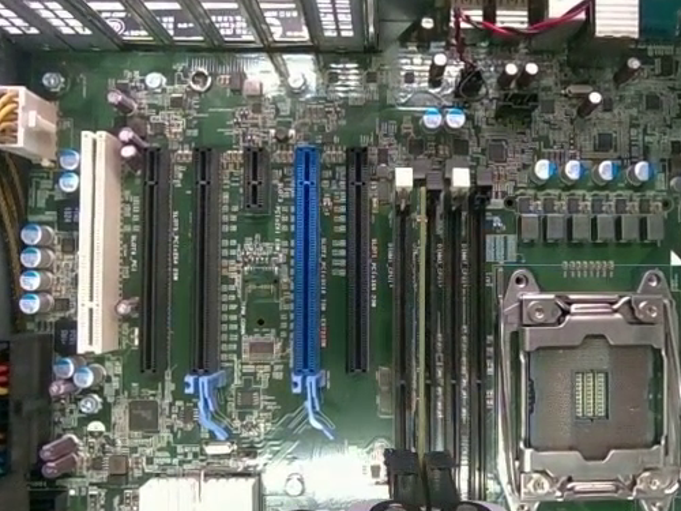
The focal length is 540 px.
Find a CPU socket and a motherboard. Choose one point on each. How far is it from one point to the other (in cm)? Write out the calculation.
CPU socket: pixel (593, 414), depth: about 21.9 cm
Motherboard: pixel (511, 260), depth: about 22.3 cm
Offset in the image plane: about 7.1 cm
Depth offset = 22.3 - 21.9 = 0.4 cm
Total distance = sqrt(offset in the image plane^2 + depth offset^2) = sqrt(7.1^2 + 0.4^2) = 7.1 cm
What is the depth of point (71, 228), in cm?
21.6
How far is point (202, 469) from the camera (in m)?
0.217
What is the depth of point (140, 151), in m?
0.215
